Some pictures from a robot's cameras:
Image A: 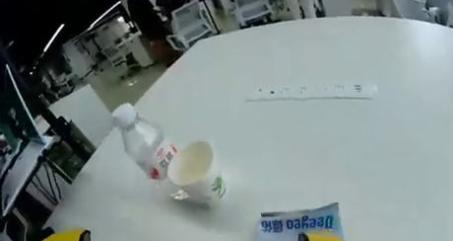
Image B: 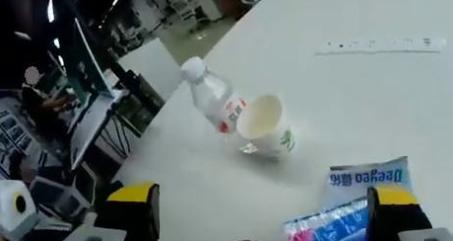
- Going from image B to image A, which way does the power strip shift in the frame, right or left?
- Left.
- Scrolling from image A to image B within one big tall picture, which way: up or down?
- Down.
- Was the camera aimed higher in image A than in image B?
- Yes.
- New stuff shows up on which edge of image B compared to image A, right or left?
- Left.
